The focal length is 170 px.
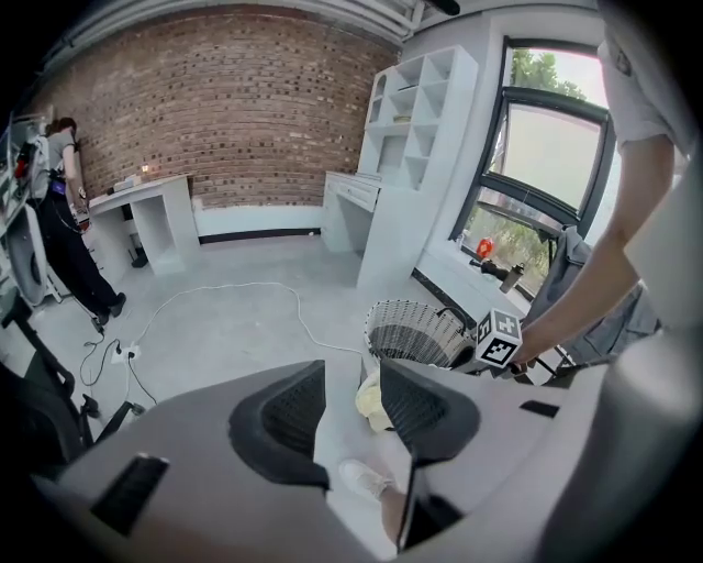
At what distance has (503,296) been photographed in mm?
879

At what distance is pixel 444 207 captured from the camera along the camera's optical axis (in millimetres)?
1176

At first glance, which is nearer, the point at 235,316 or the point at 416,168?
the point at 235,316

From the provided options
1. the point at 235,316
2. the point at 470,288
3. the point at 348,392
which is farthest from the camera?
the point at 470,288

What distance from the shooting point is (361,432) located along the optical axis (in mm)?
526

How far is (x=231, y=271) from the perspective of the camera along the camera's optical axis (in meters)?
1.171

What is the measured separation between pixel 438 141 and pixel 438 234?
75.8 centimetres

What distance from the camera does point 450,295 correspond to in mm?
1242

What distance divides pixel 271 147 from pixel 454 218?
184.0 centimetres

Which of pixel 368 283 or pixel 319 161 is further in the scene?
pixel 319 161

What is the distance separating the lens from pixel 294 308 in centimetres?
101.1

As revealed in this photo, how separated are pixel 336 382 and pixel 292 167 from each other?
1.893 meters

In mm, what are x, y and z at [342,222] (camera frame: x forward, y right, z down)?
(1567, -108, -566)

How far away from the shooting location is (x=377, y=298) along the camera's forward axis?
4.086 ft

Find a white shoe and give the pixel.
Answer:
(359, 479)

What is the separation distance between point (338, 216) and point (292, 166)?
0.749 m

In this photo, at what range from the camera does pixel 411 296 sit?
1.352 metres

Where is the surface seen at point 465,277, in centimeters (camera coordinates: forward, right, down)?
(111.0, 83.7, -2.3)
